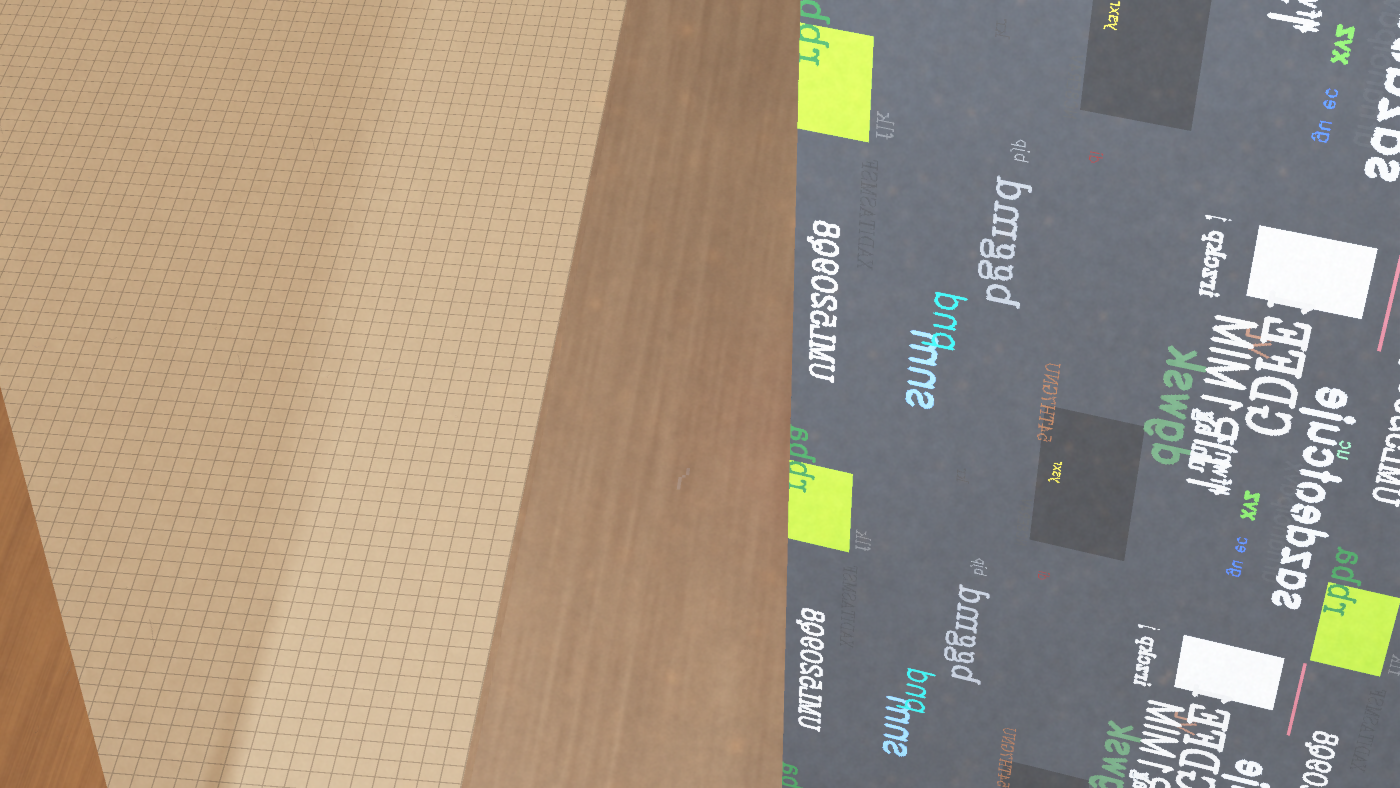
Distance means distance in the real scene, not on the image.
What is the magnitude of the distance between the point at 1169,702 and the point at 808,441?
7.2 cm

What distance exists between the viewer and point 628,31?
712 mm

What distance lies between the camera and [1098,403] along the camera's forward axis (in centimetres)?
38.1

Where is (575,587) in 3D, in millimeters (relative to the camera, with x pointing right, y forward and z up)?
(-27, 572, -41)

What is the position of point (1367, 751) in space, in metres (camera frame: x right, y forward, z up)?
(0.103, 0.413, -0.055)

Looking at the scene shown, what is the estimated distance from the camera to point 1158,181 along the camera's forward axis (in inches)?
13.81

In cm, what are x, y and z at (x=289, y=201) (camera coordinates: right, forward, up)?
(-26.8, 174.7, 12.6)

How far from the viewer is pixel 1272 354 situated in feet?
1.197

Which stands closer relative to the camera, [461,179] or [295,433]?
[295,433]

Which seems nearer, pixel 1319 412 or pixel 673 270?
pixel 1319 412

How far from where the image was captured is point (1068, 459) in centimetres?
39.1

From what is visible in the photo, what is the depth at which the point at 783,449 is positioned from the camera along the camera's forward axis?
601 mm

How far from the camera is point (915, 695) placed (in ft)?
1.439

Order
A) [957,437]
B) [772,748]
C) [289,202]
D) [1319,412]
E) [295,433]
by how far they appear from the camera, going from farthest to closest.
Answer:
[289,202]
[295,433]
[772,748]
[957,437]
[1319,412]

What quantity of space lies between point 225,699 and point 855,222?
1130mm

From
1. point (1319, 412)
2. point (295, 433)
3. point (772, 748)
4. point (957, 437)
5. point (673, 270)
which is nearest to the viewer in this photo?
point (1319, 412)

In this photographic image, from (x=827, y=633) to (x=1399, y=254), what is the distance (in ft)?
0.414

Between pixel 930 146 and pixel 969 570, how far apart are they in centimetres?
8.2

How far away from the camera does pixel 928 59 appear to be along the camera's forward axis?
13.74 inches

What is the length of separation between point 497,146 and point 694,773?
1.280m

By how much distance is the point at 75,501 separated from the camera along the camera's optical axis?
1.557 metres

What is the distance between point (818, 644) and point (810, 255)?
0.276 feet
